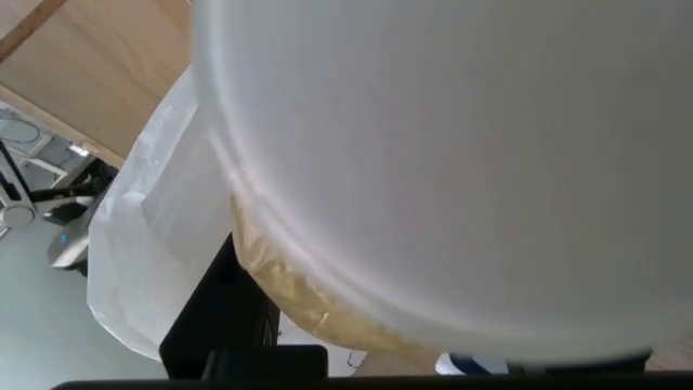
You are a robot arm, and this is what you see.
The z-distance from the camera to the spot at [126, 237] is 0.26 m.
From the look of it, the bag at [152, 249] is 0.28 m from the camera.
In this image, the depth of the spot at [151, 254] is roughly 0.28 m.
The spot at [138, 280] lies at roughly 0.27 m from the camera.
When the spot at [206, 309] and the spot at [151, 171] are compared by distance to the camera, the closer is the spot at [206, 309].
The depth at the spot at [141, 215] is 0.26 m.
